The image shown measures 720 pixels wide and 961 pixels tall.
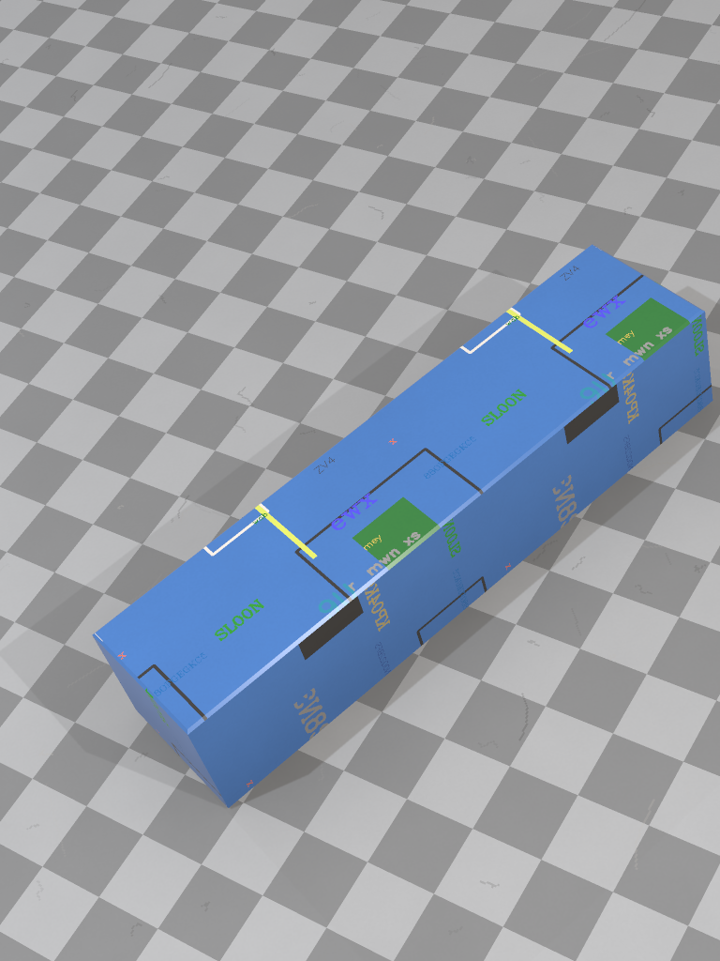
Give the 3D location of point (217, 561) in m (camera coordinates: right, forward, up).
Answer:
(-0.038, 0.459, -0.022)

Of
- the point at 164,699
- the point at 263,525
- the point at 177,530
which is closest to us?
the point at 164,699

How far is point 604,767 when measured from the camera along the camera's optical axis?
440mm

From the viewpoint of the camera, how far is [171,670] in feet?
1.443

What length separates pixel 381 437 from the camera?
1.558ft

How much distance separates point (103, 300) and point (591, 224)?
16.9 centimetres

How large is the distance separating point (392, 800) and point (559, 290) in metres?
0.154

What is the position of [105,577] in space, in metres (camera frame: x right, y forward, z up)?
(-0.076, 0.516, -0.029)

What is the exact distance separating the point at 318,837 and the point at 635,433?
0.145 meters

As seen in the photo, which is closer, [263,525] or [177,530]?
[263,525]

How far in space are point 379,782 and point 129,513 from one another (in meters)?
0.130

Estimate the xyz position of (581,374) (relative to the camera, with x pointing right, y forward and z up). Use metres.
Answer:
(0.061, 0.474, 0.029)

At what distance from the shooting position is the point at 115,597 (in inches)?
20.11

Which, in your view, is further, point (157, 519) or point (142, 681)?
point (157, 519)

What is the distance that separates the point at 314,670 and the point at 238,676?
2.3 cm

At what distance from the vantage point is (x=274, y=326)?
22.44 inches

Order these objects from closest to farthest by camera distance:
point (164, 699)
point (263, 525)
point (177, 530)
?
point (164, 699)
point (263, 525)
point (177, 530)

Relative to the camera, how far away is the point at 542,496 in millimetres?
476

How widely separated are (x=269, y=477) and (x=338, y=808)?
0.391 feet

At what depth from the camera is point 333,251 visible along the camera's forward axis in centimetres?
58.7

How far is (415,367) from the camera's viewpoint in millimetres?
544

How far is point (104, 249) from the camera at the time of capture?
0.614 m
